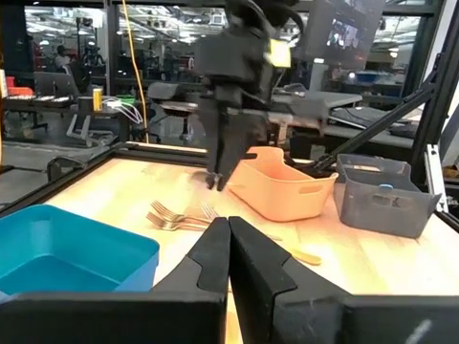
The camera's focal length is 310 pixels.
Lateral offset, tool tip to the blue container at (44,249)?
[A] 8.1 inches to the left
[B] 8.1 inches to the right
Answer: [A] 8.1 inches to the left
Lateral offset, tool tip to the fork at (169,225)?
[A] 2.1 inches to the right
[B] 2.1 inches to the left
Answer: [B] 2.1 inches to the left
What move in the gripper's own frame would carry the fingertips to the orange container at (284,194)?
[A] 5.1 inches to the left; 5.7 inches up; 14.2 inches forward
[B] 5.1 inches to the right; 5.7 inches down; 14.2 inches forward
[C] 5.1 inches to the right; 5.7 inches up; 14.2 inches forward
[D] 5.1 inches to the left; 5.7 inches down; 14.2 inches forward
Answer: [B] 5.1 inches to the right; 5.7 inches down; 14.2 inches forward
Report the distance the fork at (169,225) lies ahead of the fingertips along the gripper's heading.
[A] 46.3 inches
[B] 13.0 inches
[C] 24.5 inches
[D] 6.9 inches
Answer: [B] 13.0 inches
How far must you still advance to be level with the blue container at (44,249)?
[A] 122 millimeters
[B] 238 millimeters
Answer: [B] 238 millimeters
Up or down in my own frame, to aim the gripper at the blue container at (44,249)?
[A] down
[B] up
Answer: [A] down
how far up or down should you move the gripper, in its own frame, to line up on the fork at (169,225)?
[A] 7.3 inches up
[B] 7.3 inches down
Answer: [B] 7.3 inches down
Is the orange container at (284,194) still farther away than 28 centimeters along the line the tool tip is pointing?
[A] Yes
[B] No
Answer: [A] Yes
